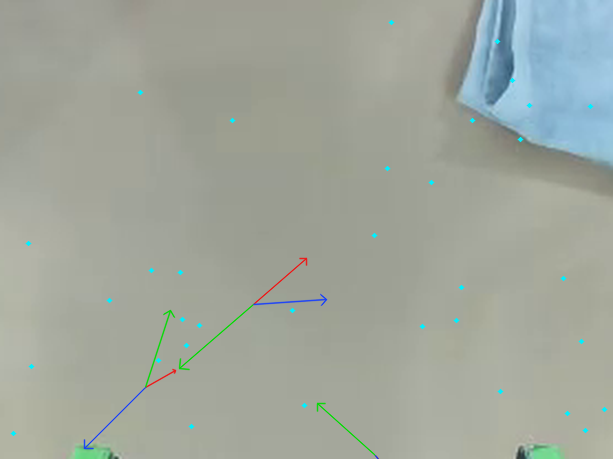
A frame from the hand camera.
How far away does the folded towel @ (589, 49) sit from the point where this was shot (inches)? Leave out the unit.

22.4

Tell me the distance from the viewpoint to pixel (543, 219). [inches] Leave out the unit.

22.6

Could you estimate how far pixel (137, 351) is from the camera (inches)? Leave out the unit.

22.8

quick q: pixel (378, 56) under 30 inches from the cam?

Yes

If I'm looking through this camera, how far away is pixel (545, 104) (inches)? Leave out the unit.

21.8

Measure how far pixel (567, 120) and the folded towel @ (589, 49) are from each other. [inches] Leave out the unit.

2.4

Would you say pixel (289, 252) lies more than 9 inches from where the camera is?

Yes

